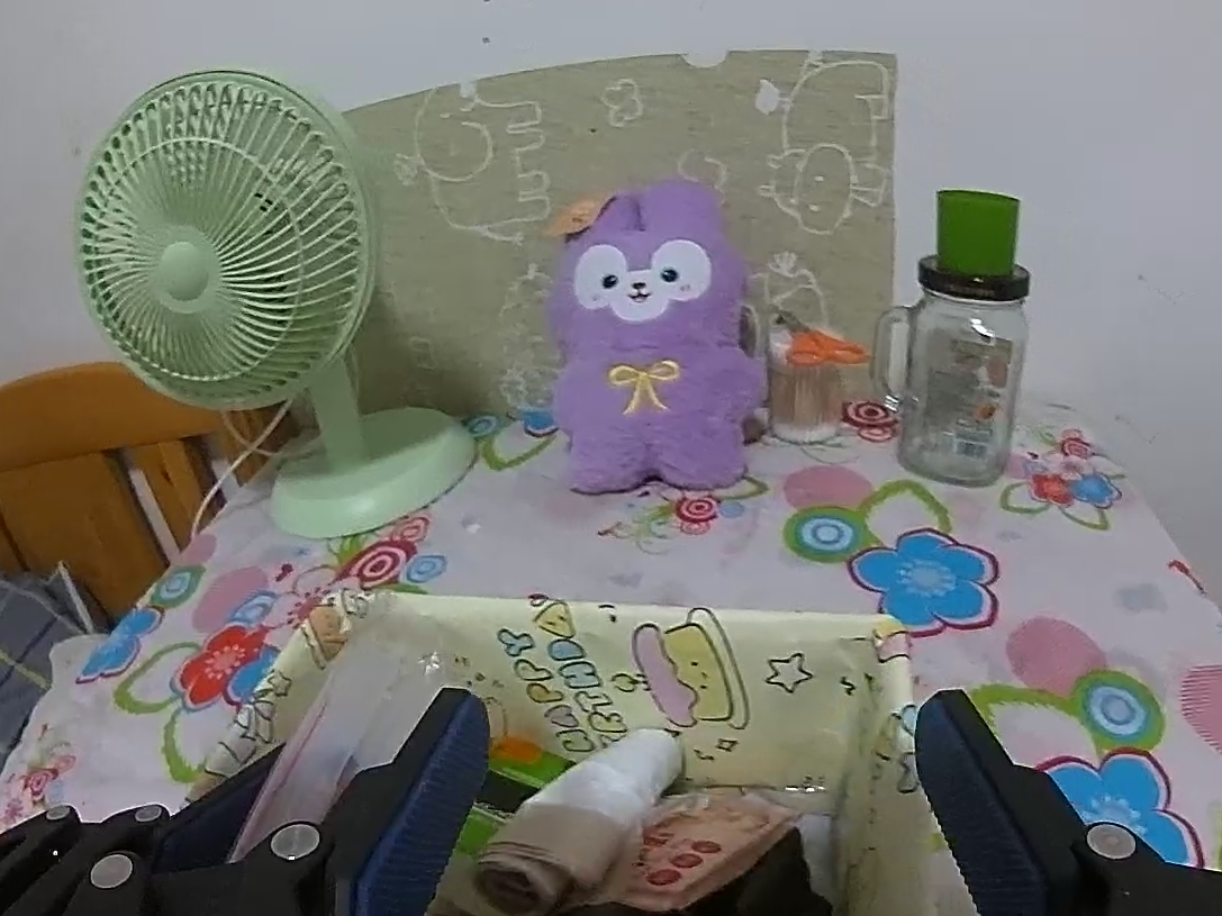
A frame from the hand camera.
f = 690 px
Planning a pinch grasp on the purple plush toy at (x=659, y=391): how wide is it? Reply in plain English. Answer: Just about 12.1 centimeters.
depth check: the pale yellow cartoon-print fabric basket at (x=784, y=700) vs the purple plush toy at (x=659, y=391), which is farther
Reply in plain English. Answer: Looks like the purple plush toy.
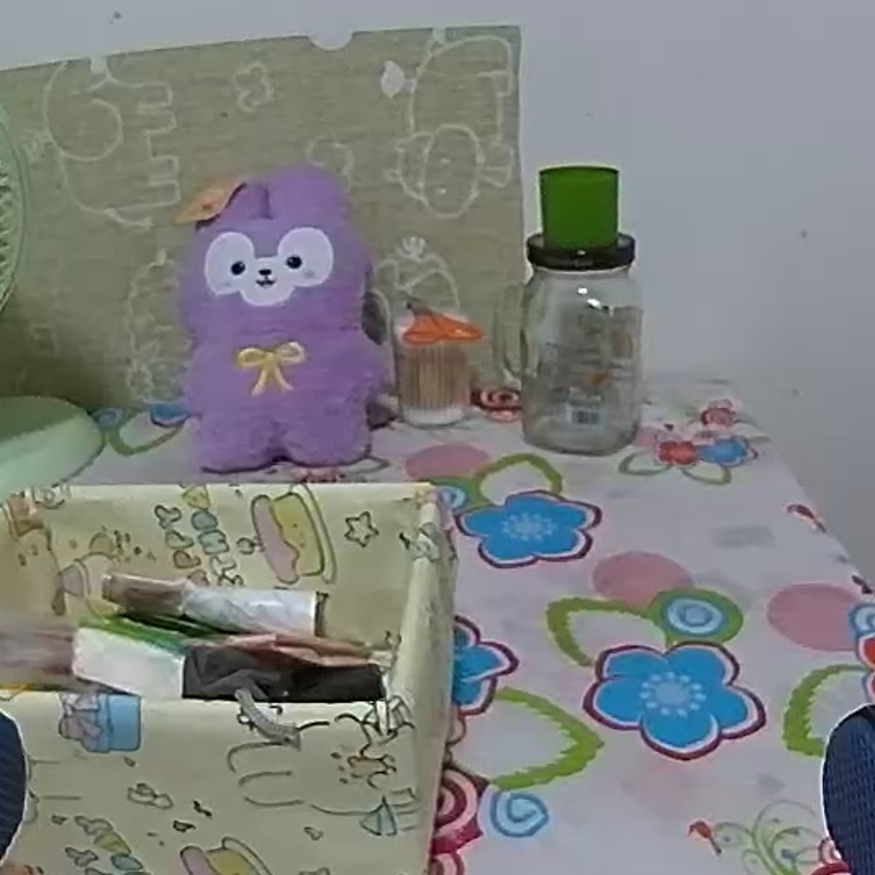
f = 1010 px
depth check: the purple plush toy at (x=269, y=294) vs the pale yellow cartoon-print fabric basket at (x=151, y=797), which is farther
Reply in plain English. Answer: Looks like the purple plush toy.
